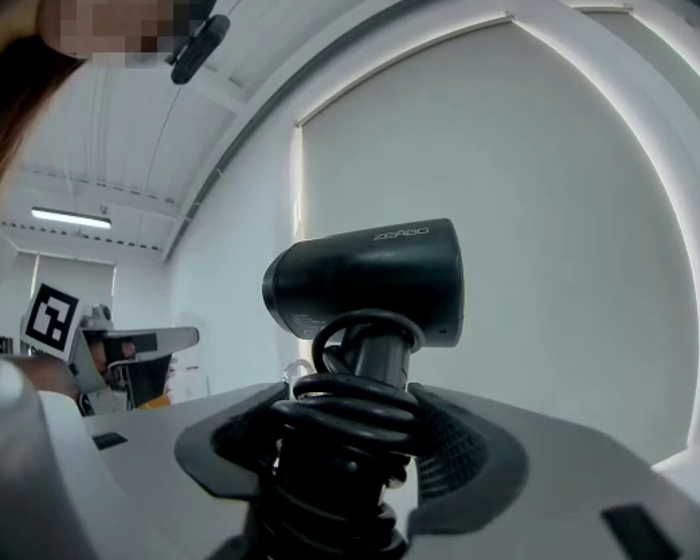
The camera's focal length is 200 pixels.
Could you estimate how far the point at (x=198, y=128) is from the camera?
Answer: Depth: 137 cm.
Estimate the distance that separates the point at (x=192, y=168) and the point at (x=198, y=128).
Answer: Somewhere around 58 cm.
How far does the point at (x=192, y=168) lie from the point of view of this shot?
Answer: The point at (x=192, y=168) sits about 180 cm away.
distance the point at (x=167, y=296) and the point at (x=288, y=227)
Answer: Looks like 368 cm.
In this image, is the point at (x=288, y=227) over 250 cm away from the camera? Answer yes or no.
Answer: No.
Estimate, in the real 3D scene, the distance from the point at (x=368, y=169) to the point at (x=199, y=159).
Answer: Close to 205 cm.
